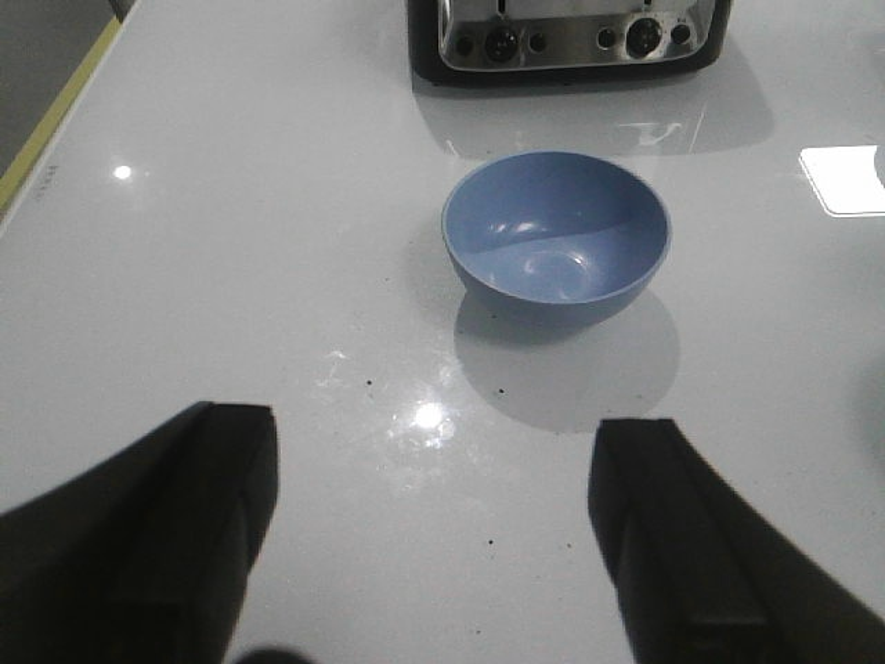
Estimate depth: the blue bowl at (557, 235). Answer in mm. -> approximately 464 mm
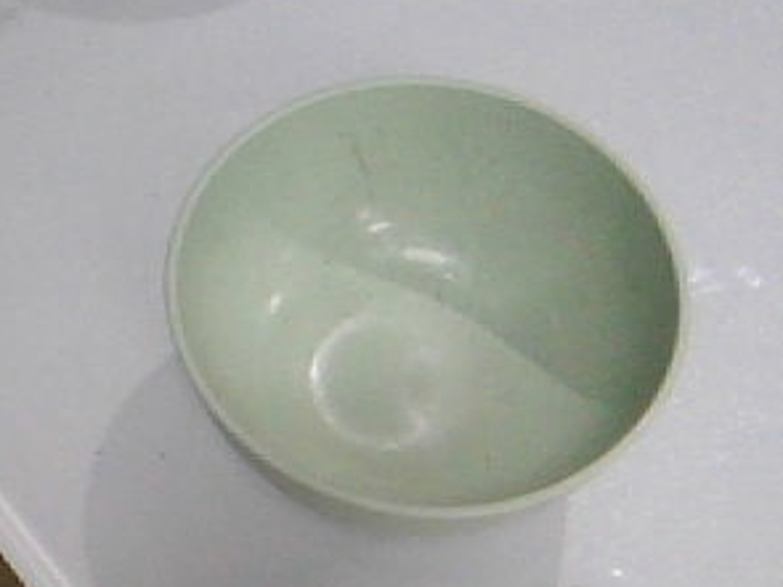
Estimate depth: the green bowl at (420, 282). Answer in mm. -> approximately 388 mm
